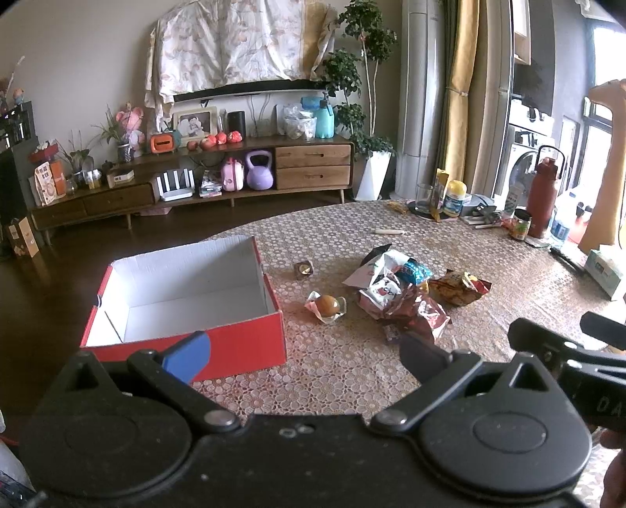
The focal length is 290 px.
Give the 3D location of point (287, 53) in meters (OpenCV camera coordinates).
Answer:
(-0.131, -1.427, 1.571)

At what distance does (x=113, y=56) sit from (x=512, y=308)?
2.600 metres

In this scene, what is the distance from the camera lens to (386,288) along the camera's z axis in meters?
0.511

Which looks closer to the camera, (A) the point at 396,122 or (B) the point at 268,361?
(B) the point at 268,361

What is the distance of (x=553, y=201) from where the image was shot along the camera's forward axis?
66.4 cm

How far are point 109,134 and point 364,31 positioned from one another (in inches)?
75.83

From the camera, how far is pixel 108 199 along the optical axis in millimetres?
1671

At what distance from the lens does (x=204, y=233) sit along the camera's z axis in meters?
1.778

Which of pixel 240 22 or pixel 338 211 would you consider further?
pixel 240 22

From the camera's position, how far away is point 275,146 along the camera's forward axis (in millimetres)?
1741

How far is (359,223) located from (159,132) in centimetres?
165.2

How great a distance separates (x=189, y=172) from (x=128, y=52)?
1109mm

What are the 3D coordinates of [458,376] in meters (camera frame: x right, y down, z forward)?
(0.046, 0.034, 0.076)

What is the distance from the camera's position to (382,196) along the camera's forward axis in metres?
2.219

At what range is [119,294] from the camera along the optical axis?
0.464 metres

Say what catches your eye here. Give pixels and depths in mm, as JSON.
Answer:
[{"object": "small dark candy", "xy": [303, 269], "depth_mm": 580}, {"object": "open red box", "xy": [219, 344], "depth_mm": 346}, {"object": "wrapped round bun", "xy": [327, 306], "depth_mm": 485}]

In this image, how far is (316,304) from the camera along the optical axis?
491mm

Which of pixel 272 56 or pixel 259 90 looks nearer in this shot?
pixel 272 56
